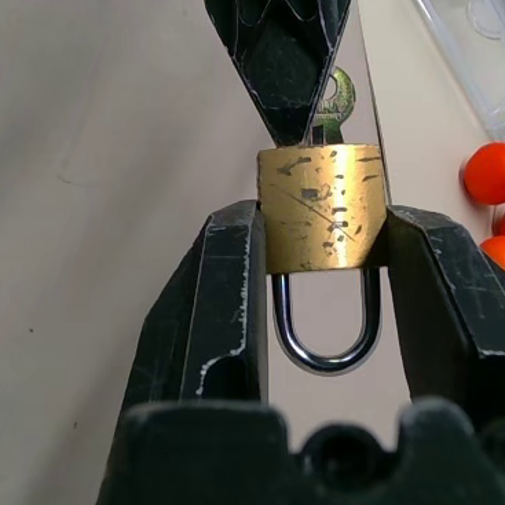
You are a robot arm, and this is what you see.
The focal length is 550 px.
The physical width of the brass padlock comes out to 2.4 cm.
